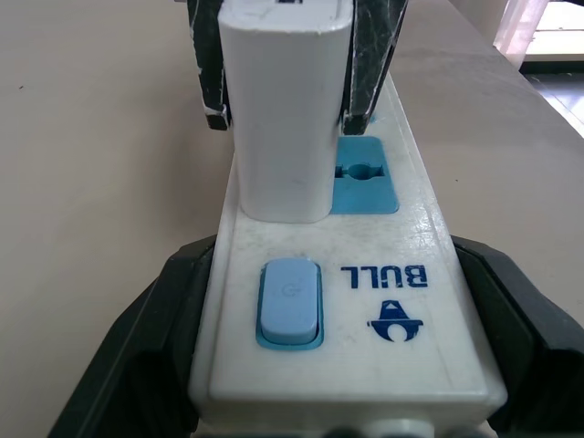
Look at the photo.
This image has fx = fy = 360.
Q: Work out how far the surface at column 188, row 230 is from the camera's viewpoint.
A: The surface at column 188, row 230 sits about 123 millimetres away.
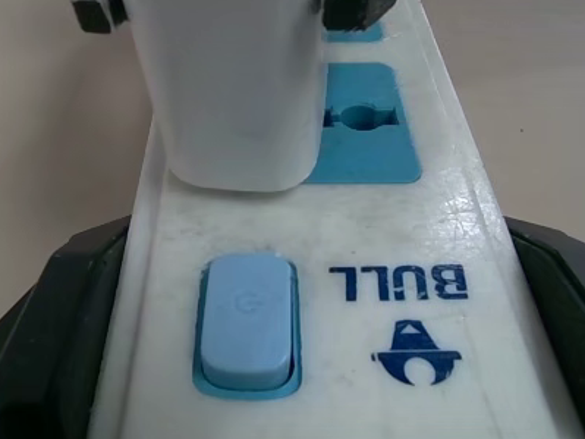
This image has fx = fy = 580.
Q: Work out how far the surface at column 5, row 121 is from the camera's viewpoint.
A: The surface at column 5, row 121 sits about 137 millimetres away.
